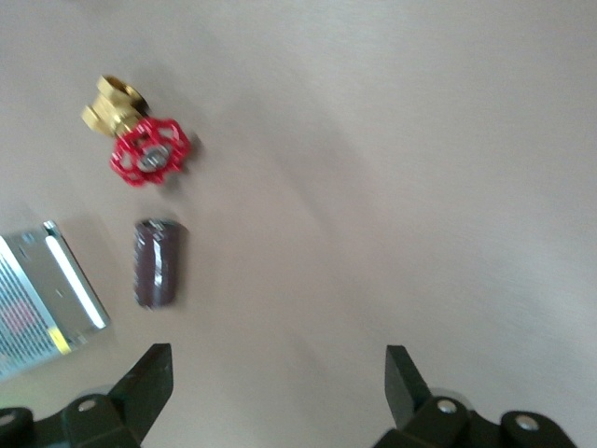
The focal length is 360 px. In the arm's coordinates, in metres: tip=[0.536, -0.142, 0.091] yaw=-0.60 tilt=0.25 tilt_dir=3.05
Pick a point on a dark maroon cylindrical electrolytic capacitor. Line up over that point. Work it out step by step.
Dark maroon cylindrical electrolytic capacitor: pixel (157, 262)
Going straight down, the gripper lands at: (316, 287)
Gap right in the image: about -0.113 m
Gap up in the image: about 0.020 m
Image right, in the arm's axes = (cos(yaw), sin(yaw)) = (cos(-0.60), sin(-0.60)) = (0.825, -0.565)
Image up, in the arm's axes = (-sin(yaw), cos(yaw)) = (0.565, 0.825)
Move = gap right * image right + gap up * image up = -0.113 * (0.825, -0.565) + 0.020 * (0.565, 0.825) = (-0.082, 0.080) m
New position = tip + move = (0.536, -0.142) + (-0.082, 0.080) = (0.454, -0.062) m
Length of the move = sqrt((-0.082)^2 + 0.080^2) = 0.115 m
Lined up before the move (within 0.02 m)? 0.115 >= 0.02, so no
